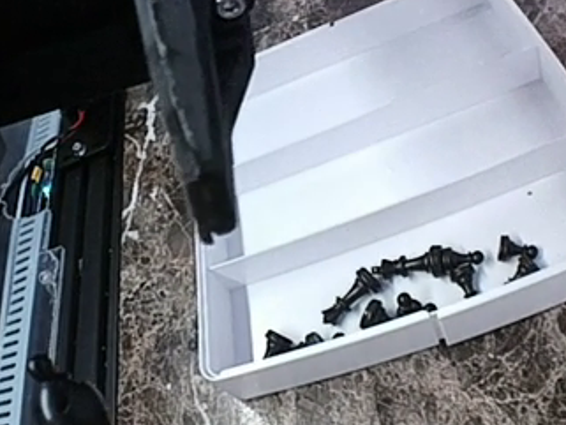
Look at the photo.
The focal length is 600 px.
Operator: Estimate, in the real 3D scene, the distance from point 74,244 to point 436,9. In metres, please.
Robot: 0.366 m.
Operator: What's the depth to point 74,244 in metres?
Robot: 0.504 m.
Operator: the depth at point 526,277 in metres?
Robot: 0.300 m.
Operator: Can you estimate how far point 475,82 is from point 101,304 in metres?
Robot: 0.331 m.
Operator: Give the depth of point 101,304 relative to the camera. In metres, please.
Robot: 0.458 m.
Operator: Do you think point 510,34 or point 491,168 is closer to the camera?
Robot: Point 491,168.
